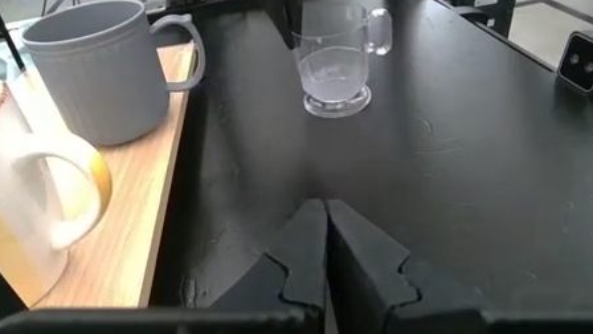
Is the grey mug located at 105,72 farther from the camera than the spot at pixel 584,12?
no
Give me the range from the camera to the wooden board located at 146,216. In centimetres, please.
27.3 cm
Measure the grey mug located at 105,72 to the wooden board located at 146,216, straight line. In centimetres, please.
10.6 cm
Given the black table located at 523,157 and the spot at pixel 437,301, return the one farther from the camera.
the black table located at 523,157
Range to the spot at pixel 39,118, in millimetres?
374 mm
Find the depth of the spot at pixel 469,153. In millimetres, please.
344 mm
